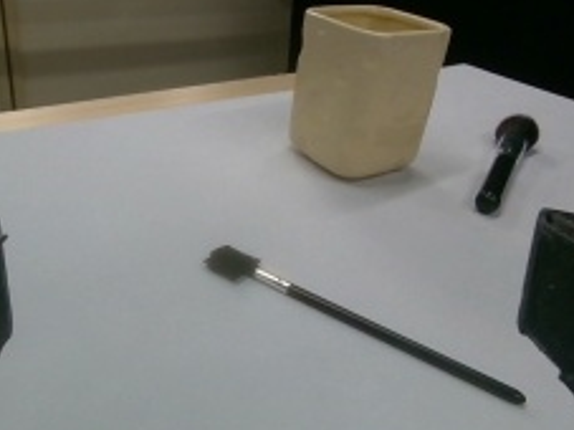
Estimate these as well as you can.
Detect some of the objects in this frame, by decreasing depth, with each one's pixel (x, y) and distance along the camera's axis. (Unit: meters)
1. beige ceramic cup: [367, 74]; 0.355 m
2. thin black makeup brush: [233, 264]; 0.303 m

